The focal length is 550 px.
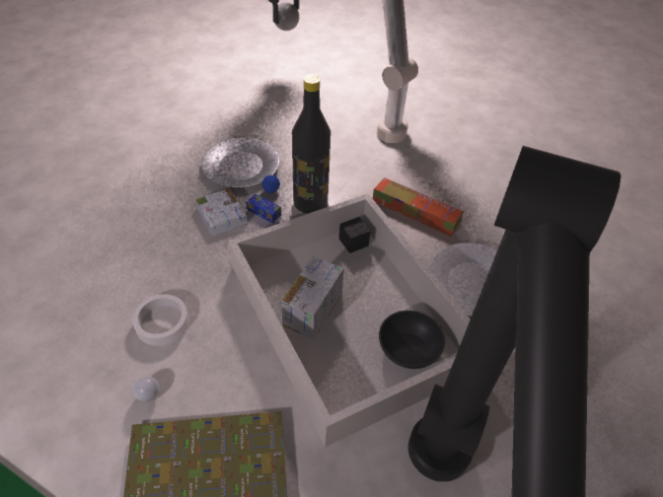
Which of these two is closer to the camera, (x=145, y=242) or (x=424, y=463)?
(x=424, y=463)

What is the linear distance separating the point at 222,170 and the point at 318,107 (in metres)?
0.34

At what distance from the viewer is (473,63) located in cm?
161.2

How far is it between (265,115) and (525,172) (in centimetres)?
106.0

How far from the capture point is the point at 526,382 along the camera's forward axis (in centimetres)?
44.5

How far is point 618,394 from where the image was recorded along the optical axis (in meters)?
0.93

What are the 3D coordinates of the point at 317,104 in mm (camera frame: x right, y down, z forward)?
(-26, -264, 1008)

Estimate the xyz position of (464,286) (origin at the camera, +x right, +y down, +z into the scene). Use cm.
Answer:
(25.2, 7.2, 106.0)

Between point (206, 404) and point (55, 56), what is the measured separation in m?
1.22

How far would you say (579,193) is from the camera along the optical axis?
1.411ft

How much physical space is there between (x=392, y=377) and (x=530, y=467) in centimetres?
49.5

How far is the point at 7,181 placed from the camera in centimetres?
121.6

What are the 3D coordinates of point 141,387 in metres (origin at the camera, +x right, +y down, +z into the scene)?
(-0.299, 0.218, 0.858)

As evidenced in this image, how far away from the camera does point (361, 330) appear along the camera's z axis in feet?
3.24

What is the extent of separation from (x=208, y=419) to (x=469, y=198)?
728 mm

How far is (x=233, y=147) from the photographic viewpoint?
1.31 m

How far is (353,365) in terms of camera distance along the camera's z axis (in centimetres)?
94.0

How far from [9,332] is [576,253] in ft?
3.06

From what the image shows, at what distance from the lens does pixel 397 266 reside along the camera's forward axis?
3.547 ft
